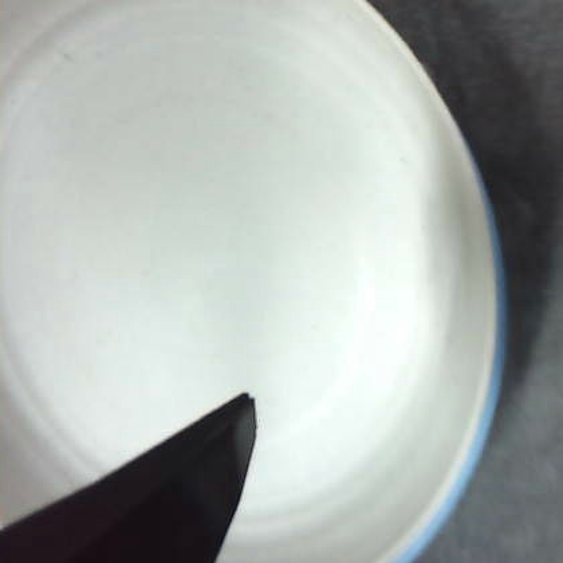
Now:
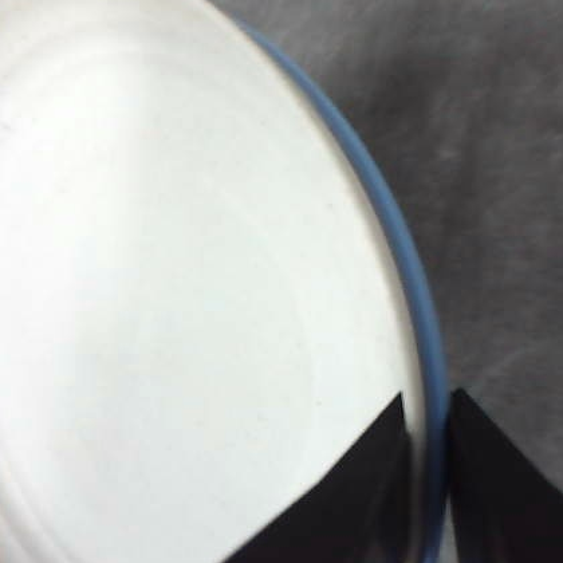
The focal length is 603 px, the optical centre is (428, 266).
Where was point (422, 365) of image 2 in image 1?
moved
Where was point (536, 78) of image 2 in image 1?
out of view
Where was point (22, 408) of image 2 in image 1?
out of view
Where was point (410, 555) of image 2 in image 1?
on the gripper
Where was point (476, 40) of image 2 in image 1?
out of view
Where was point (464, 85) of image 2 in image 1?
out of view
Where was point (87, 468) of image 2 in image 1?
out of view
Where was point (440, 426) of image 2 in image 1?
on the gripper
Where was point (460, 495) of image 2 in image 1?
on the gripper
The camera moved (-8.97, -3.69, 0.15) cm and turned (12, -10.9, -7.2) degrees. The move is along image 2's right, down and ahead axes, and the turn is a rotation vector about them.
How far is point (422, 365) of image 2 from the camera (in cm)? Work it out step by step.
Same point in image 1: it moved, so can't triangulate
Depth by eye: about 11.2 cm
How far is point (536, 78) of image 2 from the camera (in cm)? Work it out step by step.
Same point in image 1: out of view, so can't triangulate
Depth by eye: about 25.3 cm
